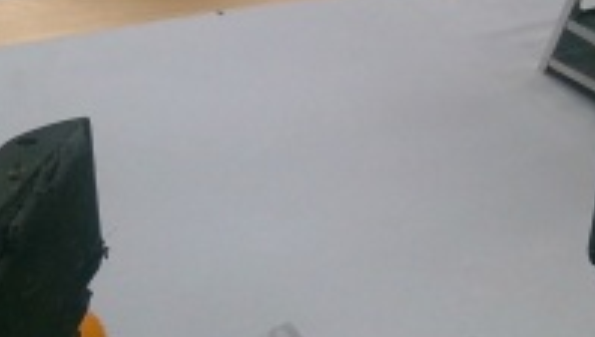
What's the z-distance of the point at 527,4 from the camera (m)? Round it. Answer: approximately 0.56 meters
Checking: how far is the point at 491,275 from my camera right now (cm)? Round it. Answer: approximately 31 centimeters
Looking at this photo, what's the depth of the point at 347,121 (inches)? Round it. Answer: approximately 15 inches
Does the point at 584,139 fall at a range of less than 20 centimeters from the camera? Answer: no
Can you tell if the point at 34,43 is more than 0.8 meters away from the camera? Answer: no
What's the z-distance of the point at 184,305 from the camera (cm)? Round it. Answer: approximately 26 centimeters
